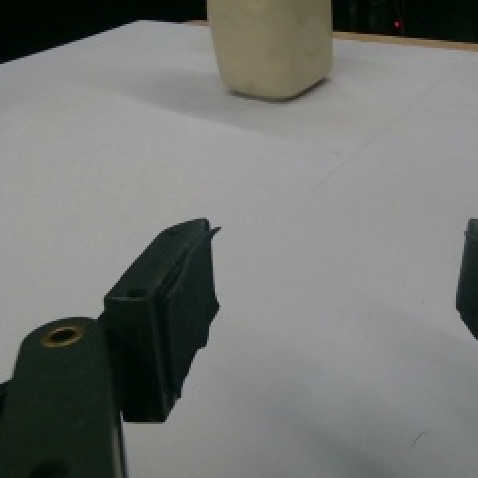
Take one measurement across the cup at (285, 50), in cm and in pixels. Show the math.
Actual size ≈ 9.4 cm
Opposite edges: (216, 50), (331, 50)
Apparent size = 331 - 216 = 115 px
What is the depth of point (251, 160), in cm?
27.7
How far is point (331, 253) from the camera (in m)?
0.200
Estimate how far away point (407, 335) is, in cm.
16.1
